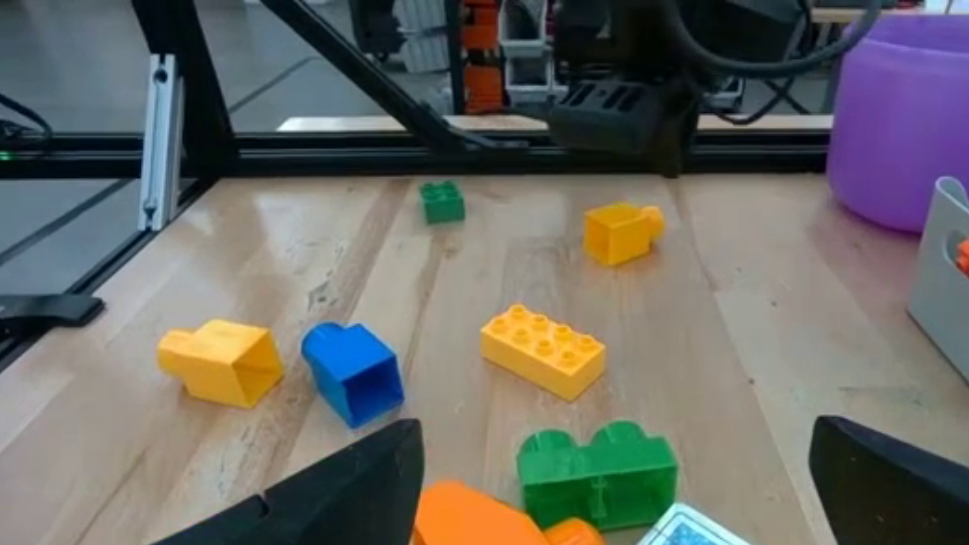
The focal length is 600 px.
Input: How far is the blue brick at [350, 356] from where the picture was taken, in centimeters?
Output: That's 29.6 cm.
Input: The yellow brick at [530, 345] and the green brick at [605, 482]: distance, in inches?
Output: roughly 4.1 in
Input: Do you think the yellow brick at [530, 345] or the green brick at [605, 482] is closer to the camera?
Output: The green brick is closer to the camera.
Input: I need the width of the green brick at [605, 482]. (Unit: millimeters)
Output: Probably around 38 mm.
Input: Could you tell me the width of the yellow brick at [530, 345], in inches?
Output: Probably around 1.3 in.
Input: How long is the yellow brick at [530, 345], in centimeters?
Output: 6.6 cm.
